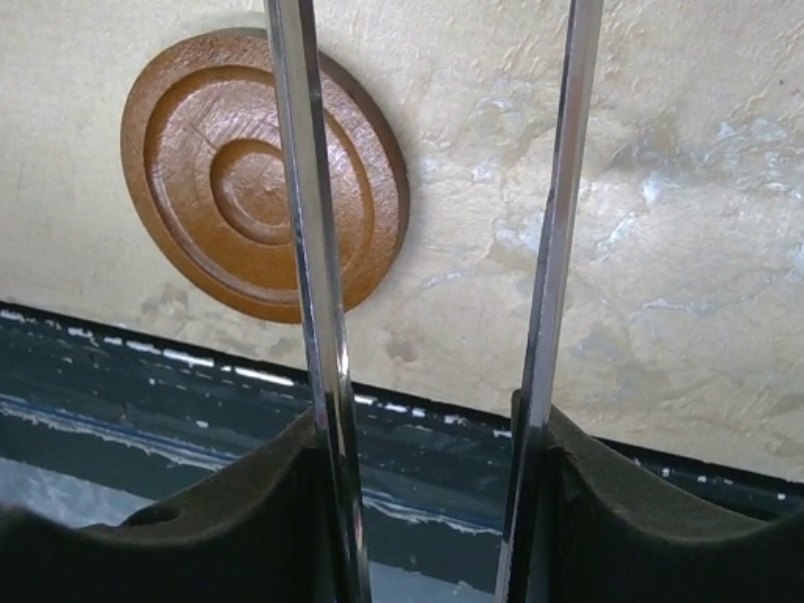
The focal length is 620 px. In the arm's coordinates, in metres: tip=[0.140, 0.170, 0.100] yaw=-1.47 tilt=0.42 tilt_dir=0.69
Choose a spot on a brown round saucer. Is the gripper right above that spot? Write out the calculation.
Brown round saucer: at (200, 119)
Where the gripper would land: (495, 250)
Gap right in the picture ≈ -0.104 m
Gap up in the picture ≈ 0.045 m
Picture right, in the arm's axes = (cos(yaw), sin(yaw)) = (cos(-1.47), sin(-1.47)) = (0.101, -0.995)
Picture up, in the arm's axes = (-sin(yaw), cos(yaw)) = (0.995, 0.101)
Move = gap right × picture right + gap up × picture up = -0.104 × (0.101, -0.995) + 0.045 × (0.995, 0.101) = (0.034, 0.108) m
Target = tip + move = (0.140, 0.170) + (0.034, 0.108) = (0.174, 0.278) m
Length of the move = √(0.034² + 0.108²) = 0.113 m
Lined up (within 0.02 m)? 0.113 ≥ 0.02, so no
